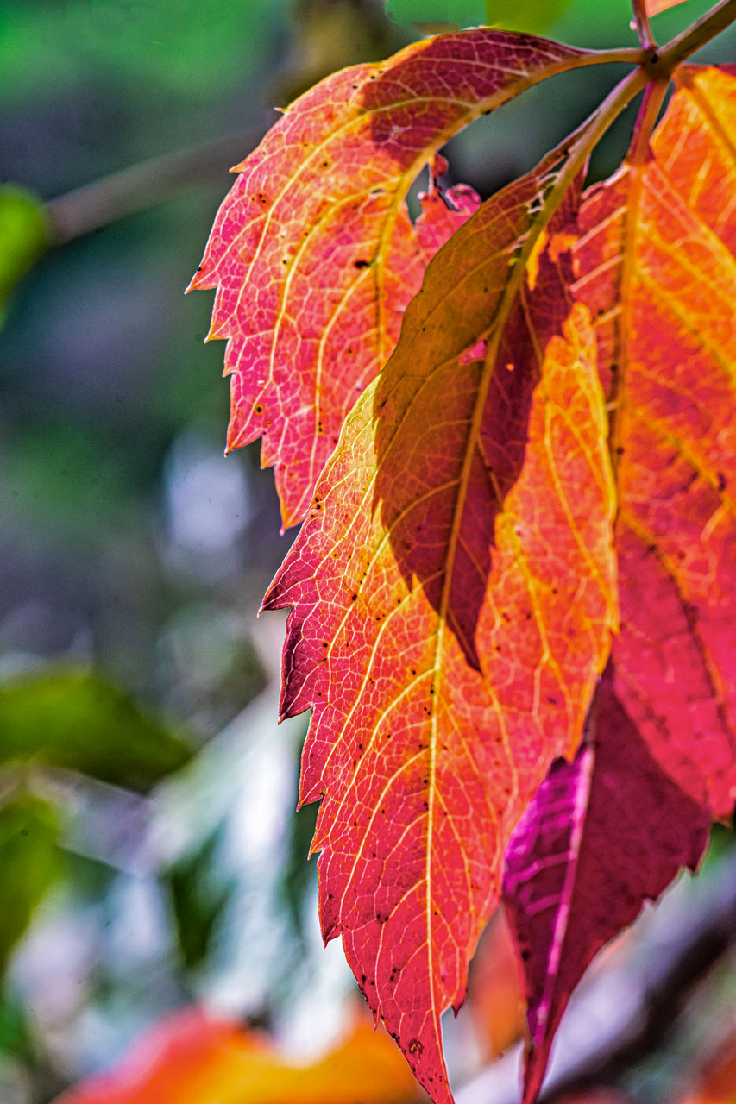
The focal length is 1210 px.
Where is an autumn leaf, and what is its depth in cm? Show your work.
Location: (449, 605)
Edges: (417, 1075), (516, 181)
Size in pixels = sqrt((516 - 417)^2 + (1075 - 181)^2) = 899 px
True size ≈ 9.3 cm
Depth = focal length * true size / size in pixels = 1210 * 9.3 / 899 = 12.5 cm
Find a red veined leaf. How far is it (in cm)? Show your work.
Location: (341, 236)
Edges: (235, 444), (460, 34)
Size in pixels = sqrt((460 - 235)^2 + (444 - 34)^2) = 468 px
True size ≈ 5.3 cm
Depth = focal length * true size / size in pixels = 1210 * 5.3 / 468 = 13.7 cm
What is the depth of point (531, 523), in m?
0.127
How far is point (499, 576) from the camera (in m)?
0.127
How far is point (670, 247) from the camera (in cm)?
13.0
